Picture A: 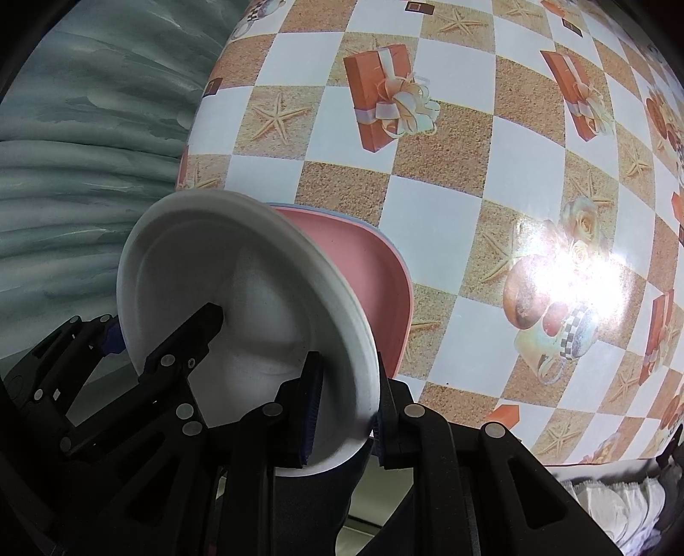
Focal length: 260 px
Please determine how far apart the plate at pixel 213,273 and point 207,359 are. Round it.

Approximately 5 cm

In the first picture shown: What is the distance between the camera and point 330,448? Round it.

Approximately 9 cm

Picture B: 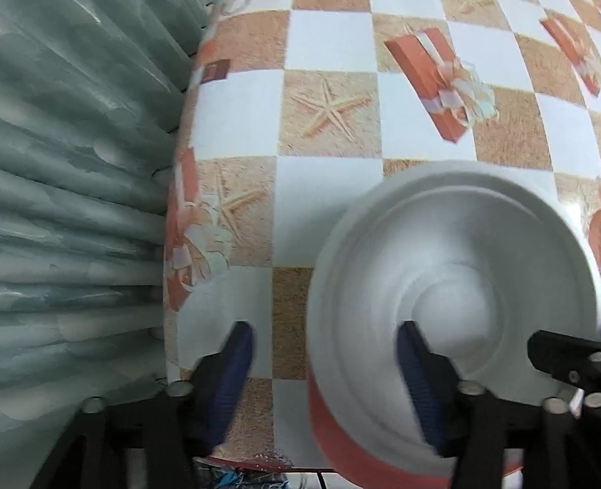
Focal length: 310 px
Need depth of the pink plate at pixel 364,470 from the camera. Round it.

Approximately 11 cm

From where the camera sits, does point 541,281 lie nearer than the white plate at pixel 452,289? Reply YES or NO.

YES

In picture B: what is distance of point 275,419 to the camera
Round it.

Approximately 17 cm

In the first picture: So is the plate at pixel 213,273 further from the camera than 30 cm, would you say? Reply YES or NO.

NO

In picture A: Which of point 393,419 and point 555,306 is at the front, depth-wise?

Point 393,419

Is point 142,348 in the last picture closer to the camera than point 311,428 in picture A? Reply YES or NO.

NO

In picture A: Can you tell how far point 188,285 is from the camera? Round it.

Approximately 13 cm

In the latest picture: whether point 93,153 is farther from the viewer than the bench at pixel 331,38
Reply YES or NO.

YES

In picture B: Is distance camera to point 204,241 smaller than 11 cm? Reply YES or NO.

NO

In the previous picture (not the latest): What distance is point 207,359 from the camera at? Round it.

Approximately 14 cm

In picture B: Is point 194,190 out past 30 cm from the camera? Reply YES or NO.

NO

